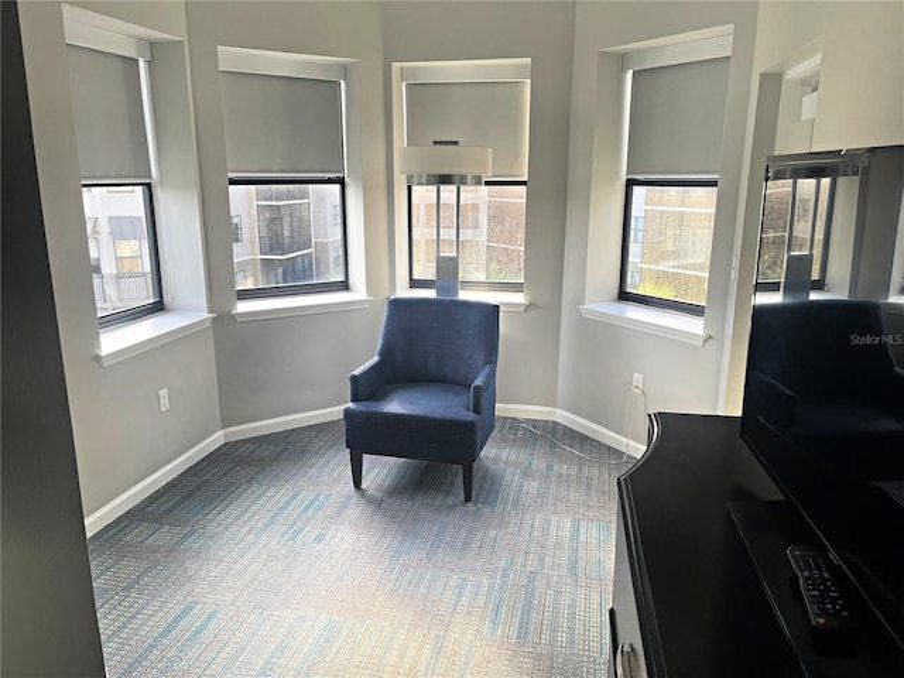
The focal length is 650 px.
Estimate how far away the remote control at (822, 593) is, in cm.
107.5
